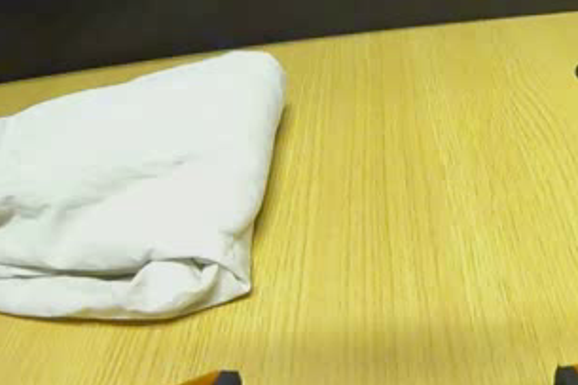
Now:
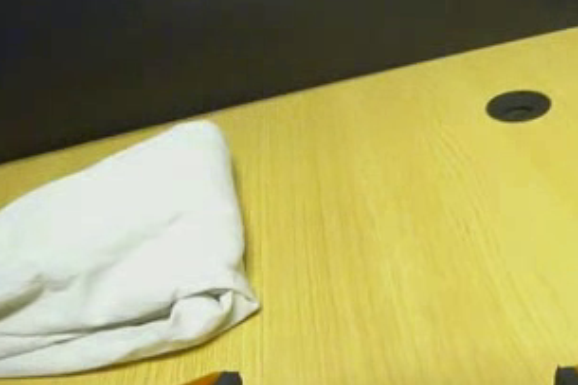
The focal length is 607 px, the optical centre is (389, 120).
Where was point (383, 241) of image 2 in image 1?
[449, 197]
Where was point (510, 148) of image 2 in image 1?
out of view
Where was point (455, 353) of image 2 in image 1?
[525, 336]
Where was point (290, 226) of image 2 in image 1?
[342, 170]
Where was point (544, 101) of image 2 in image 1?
out of view
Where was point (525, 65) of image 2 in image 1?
out of view
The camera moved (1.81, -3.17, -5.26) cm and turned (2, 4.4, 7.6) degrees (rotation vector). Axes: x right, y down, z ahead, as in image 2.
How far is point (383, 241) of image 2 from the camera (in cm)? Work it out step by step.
Match in image 1: (449, 197)
Lens distortion: too large to triangulate
Estimated depth ~ 37.6 cm
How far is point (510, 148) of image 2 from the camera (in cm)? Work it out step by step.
Match in image 1: out of view, so can't triangulate
Estimated depth ~ 44.8 cm
